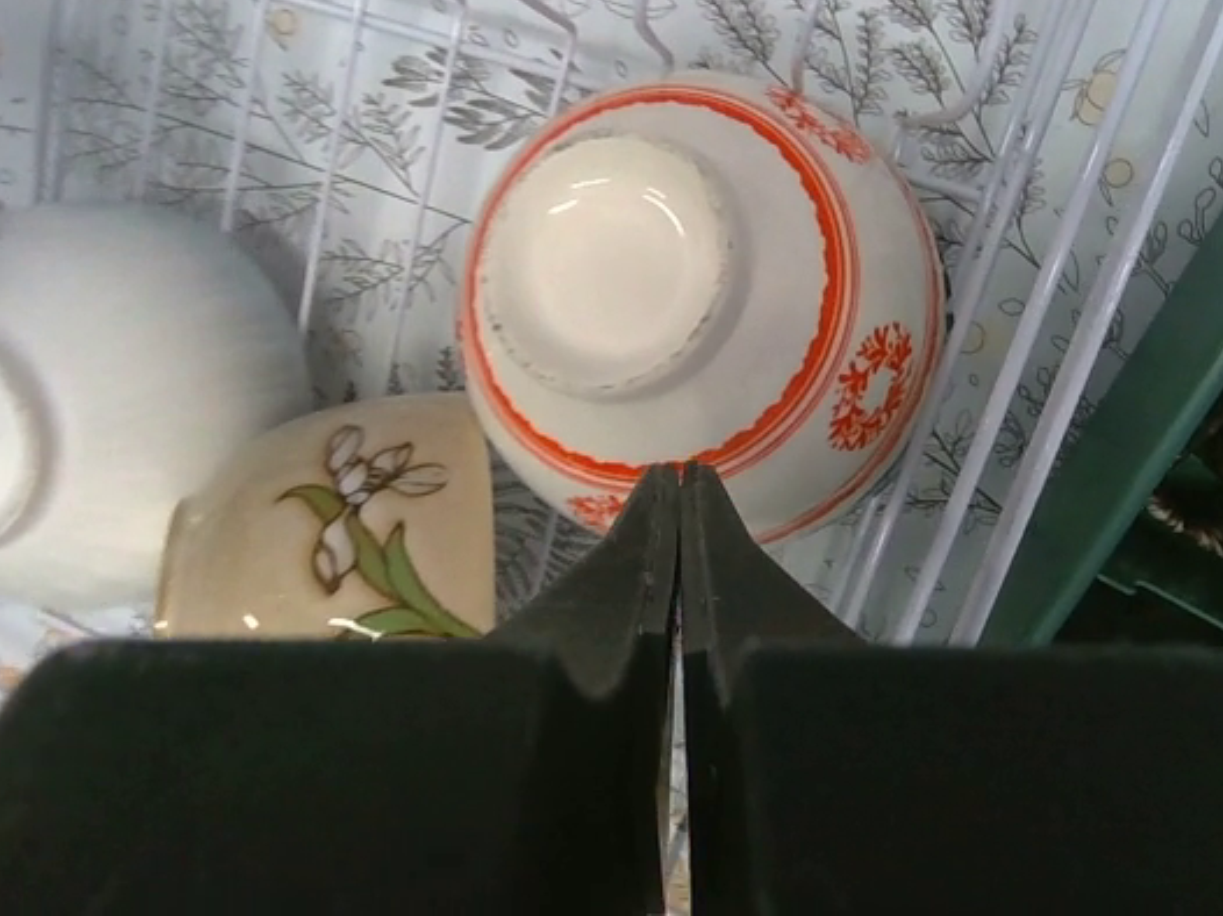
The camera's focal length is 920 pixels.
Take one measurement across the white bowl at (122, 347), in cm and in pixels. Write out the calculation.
Real span ≈ 10.5 cm
Edge pixels: (127, 205), (127, 603)
Span in pixels = 603 - 205 = 398 px
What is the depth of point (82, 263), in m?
0.222
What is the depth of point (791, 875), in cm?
3.0
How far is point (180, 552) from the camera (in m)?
0.192
